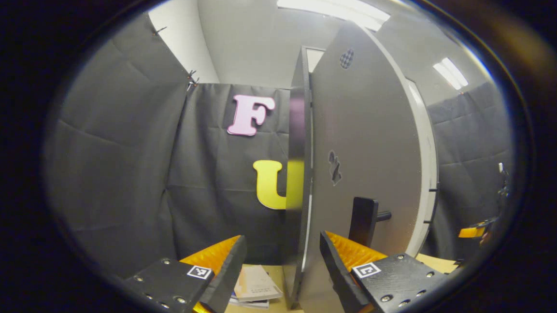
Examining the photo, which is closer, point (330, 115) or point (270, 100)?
point (330, 115)

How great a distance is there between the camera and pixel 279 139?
995mm

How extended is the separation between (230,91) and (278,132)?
1.700 ft

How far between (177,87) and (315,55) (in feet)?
3.073

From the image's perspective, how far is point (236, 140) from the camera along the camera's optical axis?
945mm

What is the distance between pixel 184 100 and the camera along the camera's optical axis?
926 mm

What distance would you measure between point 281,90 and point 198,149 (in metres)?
0.771

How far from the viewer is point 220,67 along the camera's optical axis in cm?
219.3

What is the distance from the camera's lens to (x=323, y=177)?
0.323 meters

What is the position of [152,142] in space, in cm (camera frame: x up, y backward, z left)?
(8.8, -61.3, 66.8)

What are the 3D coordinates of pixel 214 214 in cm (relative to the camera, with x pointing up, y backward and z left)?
(-38.5, -79.5, 37.6)

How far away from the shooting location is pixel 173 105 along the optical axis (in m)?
0.795

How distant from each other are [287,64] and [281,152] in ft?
6.707

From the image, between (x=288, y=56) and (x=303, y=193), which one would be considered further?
(x=288, y=56)

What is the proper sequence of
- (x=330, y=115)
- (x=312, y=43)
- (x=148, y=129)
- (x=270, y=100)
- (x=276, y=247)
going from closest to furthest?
(x=330, y=115), (x=148, y=129), (x=276, y=247), (x=270, y=100), (x=312, y=43)

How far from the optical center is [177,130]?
868 mm

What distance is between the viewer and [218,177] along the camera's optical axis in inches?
33.90

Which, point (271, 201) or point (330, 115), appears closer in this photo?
point (330, 115)

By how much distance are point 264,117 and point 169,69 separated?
796 mm

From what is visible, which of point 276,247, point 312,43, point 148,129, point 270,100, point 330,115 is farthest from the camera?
point 312,43

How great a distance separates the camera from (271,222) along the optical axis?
846 mm

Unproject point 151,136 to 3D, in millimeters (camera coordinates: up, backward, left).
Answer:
(123, -604, 671)

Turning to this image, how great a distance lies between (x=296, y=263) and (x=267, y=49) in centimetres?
263.1
